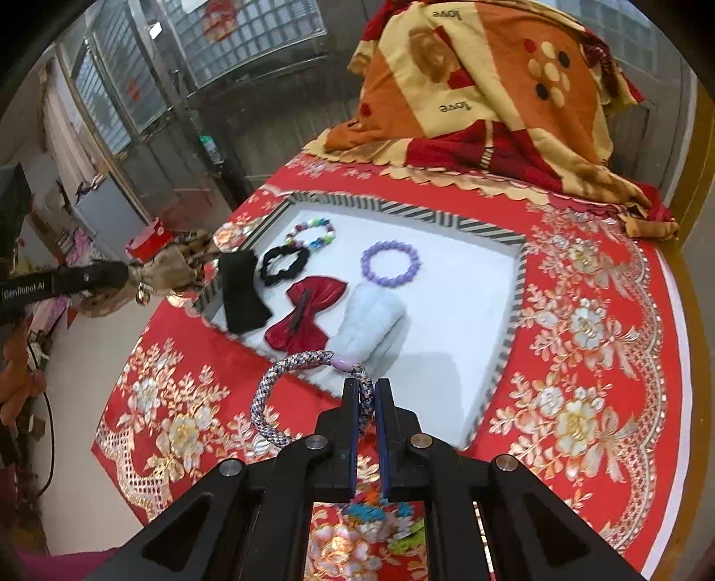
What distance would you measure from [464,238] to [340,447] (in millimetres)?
289

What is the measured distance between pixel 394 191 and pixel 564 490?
43.5cm

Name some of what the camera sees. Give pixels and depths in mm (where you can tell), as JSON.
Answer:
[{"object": "purple bead bracelet", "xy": [391, 264]}, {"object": "multicoloured bead bracelet", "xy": [310, 232]}, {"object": "black hair band", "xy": [243, 290]}, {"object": "red bow", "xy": [307, 320], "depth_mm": 272}, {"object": "white fluffy clip", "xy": [370, 326], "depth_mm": 226}, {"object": "red box", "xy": [148, 239], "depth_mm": 1776}]

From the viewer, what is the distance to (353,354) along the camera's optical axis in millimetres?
220

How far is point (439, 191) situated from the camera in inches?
14.71

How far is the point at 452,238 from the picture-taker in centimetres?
31.0

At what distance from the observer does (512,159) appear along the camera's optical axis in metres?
0.359

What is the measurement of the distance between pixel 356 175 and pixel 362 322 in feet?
1.085

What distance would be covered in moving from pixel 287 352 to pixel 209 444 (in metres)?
0.133

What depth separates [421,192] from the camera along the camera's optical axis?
37.8 cm

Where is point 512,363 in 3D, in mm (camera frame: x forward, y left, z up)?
(224, -140, -42)

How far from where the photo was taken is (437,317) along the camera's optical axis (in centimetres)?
26.1

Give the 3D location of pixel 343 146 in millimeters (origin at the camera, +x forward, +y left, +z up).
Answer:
(488, 34, 352)

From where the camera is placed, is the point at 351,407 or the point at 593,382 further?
the point at 593,382

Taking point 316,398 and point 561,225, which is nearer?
point 316,398

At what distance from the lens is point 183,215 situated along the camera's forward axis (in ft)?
5.131

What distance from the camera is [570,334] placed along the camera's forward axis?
0.222 m

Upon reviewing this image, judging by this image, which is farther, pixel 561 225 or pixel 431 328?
pixel 561 225
